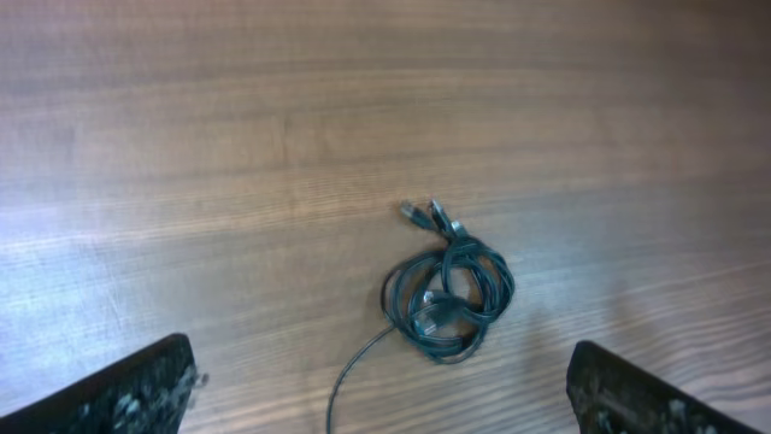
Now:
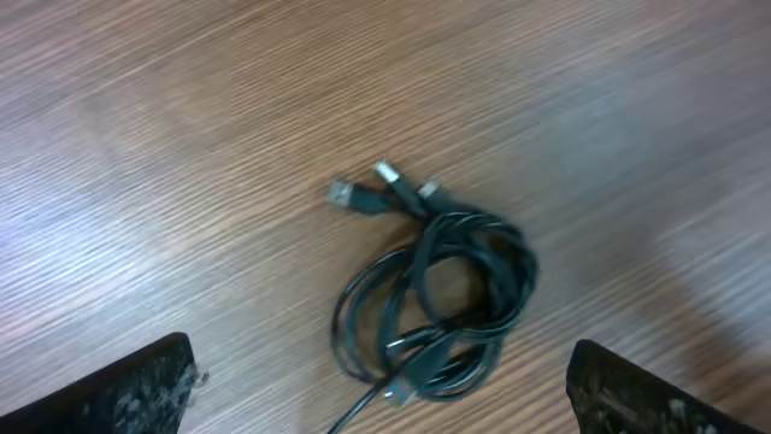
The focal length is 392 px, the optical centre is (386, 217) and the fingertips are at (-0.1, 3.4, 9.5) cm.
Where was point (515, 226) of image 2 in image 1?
[503, 258]
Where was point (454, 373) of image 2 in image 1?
[453, 344]
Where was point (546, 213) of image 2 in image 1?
[522, 261]
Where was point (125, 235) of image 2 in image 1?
[277, 193]
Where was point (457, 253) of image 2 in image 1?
[467, 267]
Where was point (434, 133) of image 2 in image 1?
[464, 195]
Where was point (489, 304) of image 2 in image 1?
[483, 303]
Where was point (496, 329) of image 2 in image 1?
[486, 316]
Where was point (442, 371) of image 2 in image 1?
[446, 340]
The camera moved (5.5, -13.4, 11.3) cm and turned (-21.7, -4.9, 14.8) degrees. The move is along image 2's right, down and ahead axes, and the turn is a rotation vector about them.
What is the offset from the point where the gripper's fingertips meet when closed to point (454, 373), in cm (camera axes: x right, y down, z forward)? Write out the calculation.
In image 1: (453, 344)
Lens distortion: small
With the camera's turn undone = (453, 344) rotated by (21.7, 4.9, -14.8) degrees = (496, 169)
Disparity in y = 169 - 373 = -204 px
Pixels from centre = 169 - 217 = -48 px
Depth = (focal length * move down - pixels from centre * move ahead) / disparity = (392 * (-13.4) - (-48) * 11.3) / (-204) = (-5252.8 - (-542.4)) / (-204) = -4710.4 / (-204) = 23.1 cm
Right of the camera = (x - centre x) * depth / focal length = (454 - 386) * 23.1 / 392 = 4.0 cm
Down from the camera = (y - centre y) * depth / focal length = (373 - 217) * 23.1 / 392 = 9.2 cm
Offset = (right, down, depth) - fingertips = (4.0, 9.2, 23.1) - (-0.1, 3.4, 9.5) = (4.1, 5.8, 13.6) cm
Between the fingers? no
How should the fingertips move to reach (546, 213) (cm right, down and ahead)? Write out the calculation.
In image 1: (522, 261)
Lens distortion: small
With the camera's turn undone = (522, 261) rotated by (21.7, 4.9, -14.8) degrees = (556, 65)
Disparity in y = 65 - 213 = -148 px
Pixels from centre = 65 - 217 = -152 px
Depth = (focal length * move down - pixels from centre * move ahead) / disparity = (392 * (-13.4) - (-152) * 11.3) / (-148) = (-5252.8 - (-1717.6)) / (-148) = -3535.2 / (-148) = 23.9 cm
Right of the camera = (x - centre x) * depth / focal length = (546 - 386) * 23.9 / 392 = 9.8 cm
Down from the camera = (y - centre y) * depth / focal length = (213 - 217) * 23.9 / 392 = -0.2 cm
Offset = (right, down, depth) - fingertips = (9.8, -0.2, 23.9) - (-0.1, 3.4, 9.5) = (9.9, -3.6, 14.4) cm
Between the fingers? no
